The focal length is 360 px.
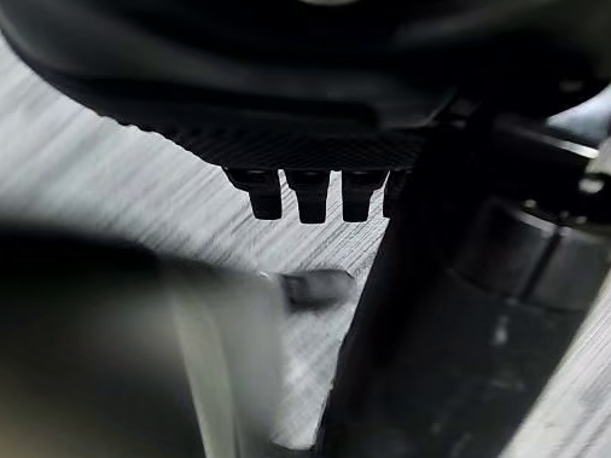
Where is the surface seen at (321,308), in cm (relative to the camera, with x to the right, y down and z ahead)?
(2.6, 12.7, 57.1)

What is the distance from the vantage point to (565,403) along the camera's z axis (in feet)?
1.755

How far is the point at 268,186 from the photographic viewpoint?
0.138 meters

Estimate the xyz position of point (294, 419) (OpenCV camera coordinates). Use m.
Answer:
(-0.018, 0.286, 0.531)

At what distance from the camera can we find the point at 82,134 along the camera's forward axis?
2.195ft

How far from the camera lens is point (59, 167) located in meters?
0.655

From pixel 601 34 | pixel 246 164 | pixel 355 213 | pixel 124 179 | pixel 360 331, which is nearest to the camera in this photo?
pixel 601 34

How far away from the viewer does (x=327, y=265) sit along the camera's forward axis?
1.938ft

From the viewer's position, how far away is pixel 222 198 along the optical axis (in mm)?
624

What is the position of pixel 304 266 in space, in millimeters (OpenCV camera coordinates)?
(-1, 61, 591)

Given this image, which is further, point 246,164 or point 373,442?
point 246,164

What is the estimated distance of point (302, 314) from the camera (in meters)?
0.569

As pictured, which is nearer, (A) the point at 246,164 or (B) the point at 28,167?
(A) the point at 246,164

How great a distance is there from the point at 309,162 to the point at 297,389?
0.521 metres

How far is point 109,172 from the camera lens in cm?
64.5

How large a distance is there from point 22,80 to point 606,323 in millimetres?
1084

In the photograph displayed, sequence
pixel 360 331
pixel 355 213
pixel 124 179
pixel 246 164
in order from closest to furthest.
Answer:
pixel 360 331 < pixel 246 164 < pixel 355 213 < pixel 124 179

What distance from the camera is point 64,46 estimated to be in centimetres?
5.4

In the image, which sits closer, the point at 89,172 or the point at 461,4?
the point at 461,4

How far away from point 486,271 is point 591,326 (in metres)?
0.702

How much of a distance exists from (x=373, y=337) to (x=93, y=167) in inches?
27.43

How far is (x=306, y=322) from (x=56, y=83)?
1.749 ft

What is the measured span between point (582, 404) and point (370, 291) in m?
0.698
